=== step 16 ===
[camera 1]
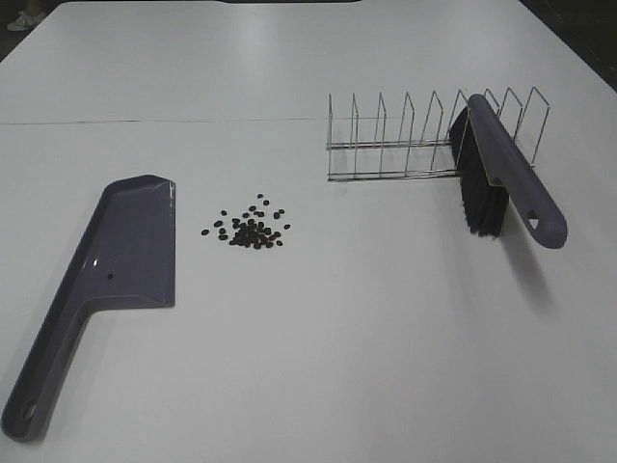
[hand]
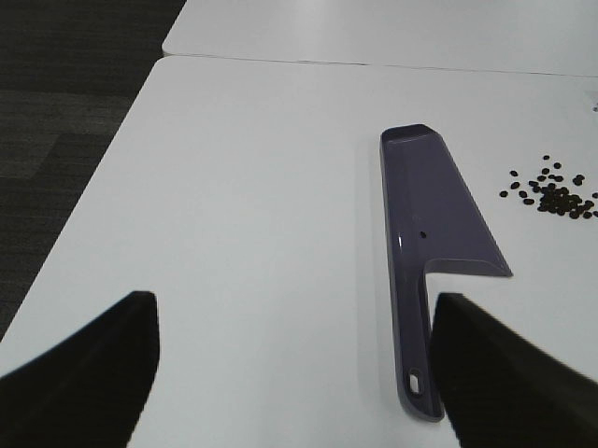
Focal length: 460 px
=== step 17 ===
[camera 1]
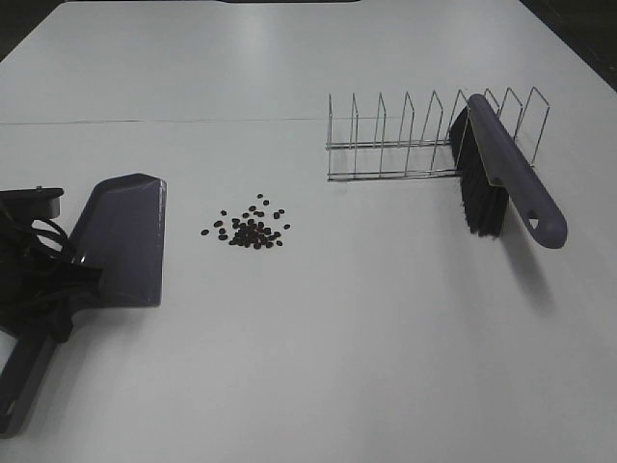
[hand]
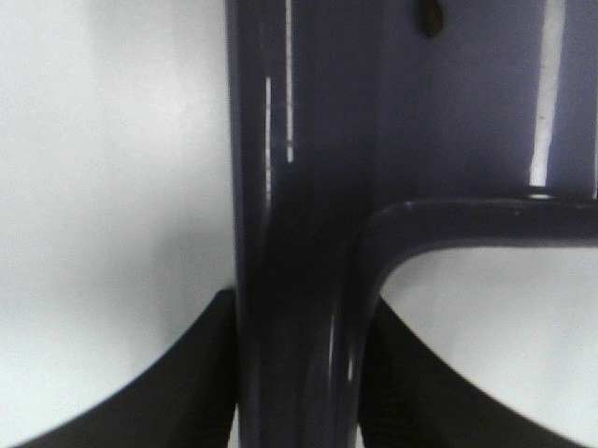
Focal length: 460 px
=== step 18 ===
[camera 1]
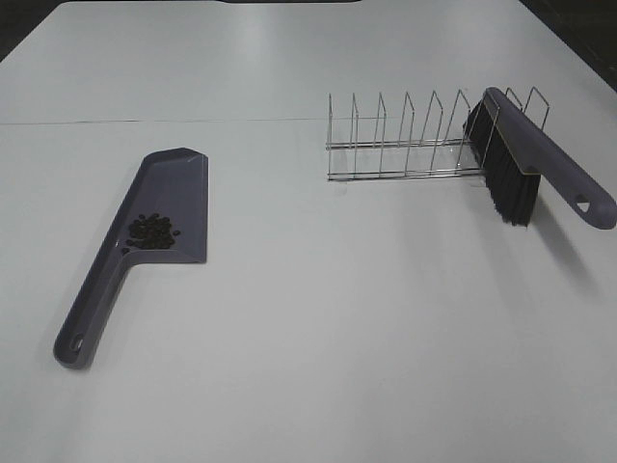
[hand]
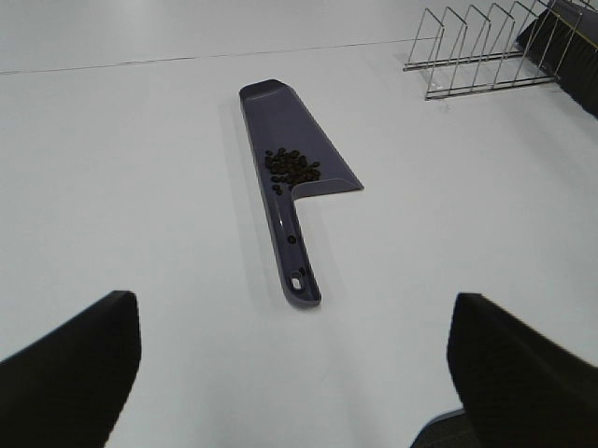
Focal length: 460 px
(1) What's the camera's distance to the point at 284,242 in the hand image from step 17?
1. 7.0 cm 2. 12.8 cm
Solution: 2. 12.8 cm
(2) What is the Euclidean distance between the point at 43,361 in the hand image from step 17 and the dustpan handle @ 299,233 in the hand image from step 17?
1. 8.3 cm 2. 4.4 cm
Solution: 1. 8.3 cm
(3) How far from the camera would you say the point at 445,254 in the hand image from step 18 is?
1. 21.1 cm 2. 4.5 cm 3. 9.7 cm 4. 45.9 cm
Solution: 4. 45.9 cm
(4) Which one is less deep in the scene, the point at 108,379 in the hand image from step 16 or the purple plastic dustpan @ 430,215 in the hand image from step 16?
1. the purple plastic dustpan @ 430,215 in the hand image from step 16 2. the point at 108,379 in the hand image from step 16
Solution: 2. the point at 108,379 in the hand image from step 16
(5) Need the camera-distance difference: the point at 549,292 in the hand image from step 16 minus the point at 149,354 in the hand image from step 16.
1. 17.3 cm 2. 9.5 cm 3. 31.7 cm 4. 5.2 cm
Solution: 3. 31.7 cm
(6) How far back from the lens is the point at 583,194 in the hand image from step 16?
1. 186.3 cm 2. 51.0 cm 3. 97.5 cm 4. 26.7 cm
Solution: 2. 51.0 cm
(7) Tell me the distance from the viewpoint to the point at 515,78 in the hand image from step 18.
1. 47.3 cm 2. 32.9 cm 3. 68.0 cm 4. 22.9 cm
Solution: 3. 68.0 cm
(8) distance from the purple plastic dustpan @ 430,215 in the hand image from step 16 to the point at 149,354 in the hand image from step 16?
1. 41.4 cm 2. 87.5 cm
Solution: 1. 41.4 cm
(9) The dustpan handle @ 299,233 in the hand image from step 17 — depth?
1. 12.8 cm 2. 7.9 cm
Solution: 1. 12.8 cm
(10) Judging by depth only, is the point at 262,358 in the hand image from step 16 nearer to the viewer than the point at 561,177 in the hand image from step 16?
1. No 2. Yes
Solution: 2. Yes
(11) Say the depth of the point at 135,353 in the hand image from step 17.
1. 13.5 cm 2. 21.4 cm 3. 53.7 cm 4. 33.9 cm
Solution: 1. 13.5 cm
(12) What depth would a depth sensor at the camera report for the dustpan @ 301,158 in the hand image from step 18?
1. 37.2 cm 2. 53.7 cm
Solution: 2. 53.7 cm
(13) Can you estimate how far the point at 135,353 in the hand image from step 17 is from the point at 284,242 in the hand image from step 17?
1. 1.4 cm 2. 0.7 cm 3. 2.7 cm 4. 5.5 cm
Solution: 4. 5.5 cm
